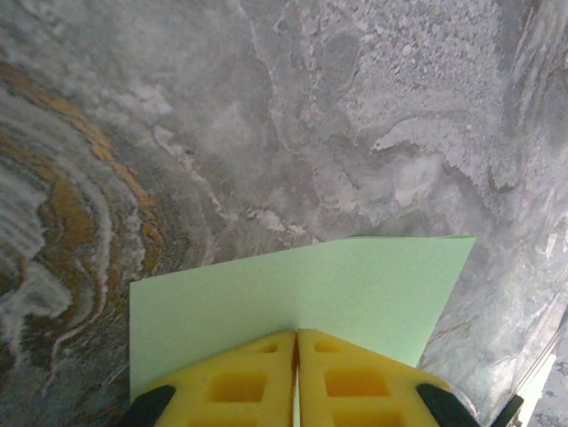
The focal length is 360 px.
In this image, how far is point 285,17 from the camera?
0.203ft

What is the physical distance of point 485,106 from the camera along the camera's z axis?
0.124 meters

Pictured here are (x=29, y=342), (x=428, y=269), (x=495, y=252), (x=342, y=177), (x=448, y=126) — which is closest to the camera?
(x=29, y=342)

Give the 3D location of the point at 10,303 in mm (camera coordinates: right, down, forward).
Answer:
(-37, 12, 49)

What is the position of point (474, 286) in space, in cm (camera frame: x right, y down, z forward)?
(9.7, 3.7, 18.0)

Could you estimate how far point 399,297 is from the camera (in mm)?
125

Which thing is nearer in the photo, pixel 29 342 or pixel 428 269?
pixel 29 342

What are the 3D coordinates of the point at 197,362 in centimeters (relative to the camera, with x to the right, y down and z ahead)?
(-1.8, 3.0, 7.3)

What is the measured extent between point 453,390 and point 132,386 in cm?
21.8

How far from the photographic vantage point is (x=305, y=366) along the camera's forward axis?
0.070 meters

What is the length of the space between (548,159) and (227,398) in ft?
0.693

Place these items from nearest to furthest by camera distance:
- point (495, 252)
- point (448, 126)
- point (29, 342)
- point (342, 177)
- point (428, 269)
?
point (29, 342) < point (342, 177) < point (448, 126) < point (428, 269) < point (495, 252)

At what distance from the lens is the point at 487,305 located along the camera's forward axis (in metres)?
0.208

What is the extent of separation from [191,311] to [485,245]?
0.154m

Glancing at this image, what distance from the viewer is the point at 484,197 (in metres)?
0.151

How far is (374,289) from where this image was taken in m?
0.111

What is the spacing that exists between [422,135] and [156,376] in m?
0.090

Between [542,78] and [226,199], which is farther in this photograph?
[542,78]

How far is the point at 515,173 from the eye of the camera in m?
0.167

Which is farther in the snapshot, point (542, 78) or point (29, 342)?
point (542, 78)

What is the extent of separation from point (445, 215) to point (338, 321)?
0.194 ft

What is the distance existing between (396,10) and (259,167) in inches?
1.91

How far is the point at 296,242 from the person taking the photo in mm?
82
